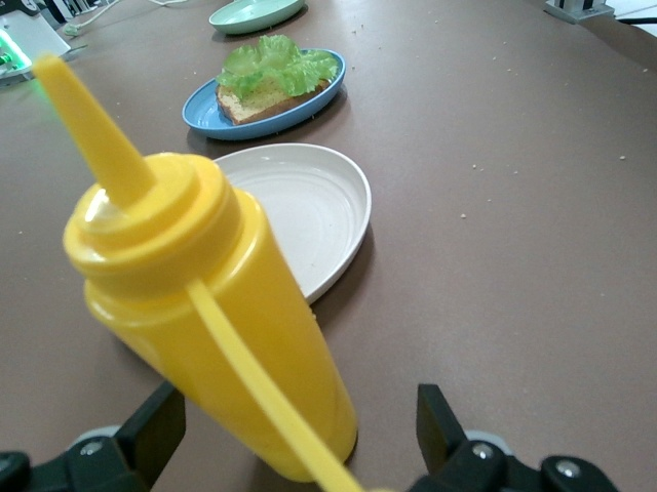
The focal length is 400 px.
1. In terms of distance from the camera, does point (293, 27) exceed point (384, 405)? Yes or no?
yes
2. In terms of distance from the camera, does point (318, 448) exceed point (413, 211)? Yes or no?
no
3. In terms of distance from the camera, does point (220, 403) exceed point (553, 116)? Yes or no?
no
